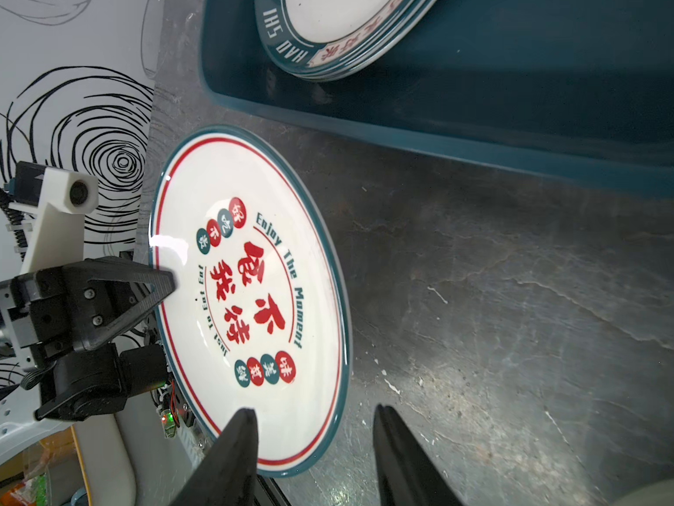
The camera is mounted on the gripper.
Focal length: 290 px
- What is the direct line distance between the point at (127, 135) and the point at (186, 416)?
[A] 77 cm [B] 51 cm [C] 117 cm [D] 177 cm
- [B]
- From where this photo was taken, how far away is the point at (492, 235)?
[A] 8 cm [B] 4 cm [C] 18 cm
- [C]
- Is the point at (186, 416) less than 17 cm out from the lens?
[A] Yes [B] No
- [B]
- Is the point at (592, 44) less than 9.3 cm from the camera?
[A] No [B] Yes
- [A]
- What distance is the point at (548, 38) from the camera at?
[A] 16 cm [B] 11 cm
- [A]
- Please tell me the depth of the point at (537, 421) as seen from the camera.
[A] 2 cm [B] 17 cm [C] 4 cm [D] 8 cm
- [B]
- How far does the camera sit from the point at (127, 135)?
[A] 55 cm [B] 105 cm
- [A]
